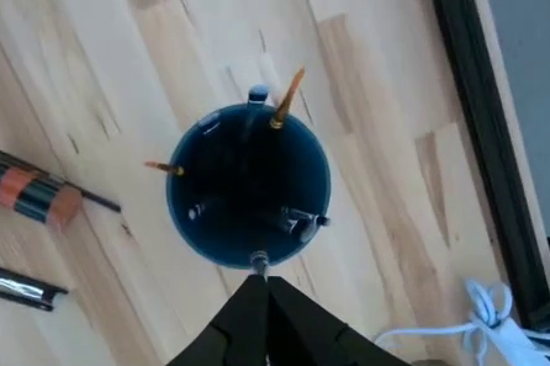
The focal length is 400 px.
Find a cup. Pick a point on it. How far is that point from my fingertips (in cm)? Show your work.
Where the fingertips would meet: at (267, 292), depth: about 10.9 cm
Cup: at (250, 186), depth: about 21.8 cm
Forward = object depth - fingertip depth = 21.8 - 10.9 = 10.9 cm
Right of the fingertips: about 0.2 cm
Down from the fingertips: about -3.9 cm
Straight-line distance = sqrt(forward^2 + right^2 + down^2) = sqrt(10.9^2 + 0.2^2 + (-3.9)^2) = 11.6 cm
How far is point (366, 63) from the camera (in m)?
0.33
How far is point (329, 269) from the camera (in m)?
0.35
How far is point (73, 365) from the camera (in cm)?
34.3
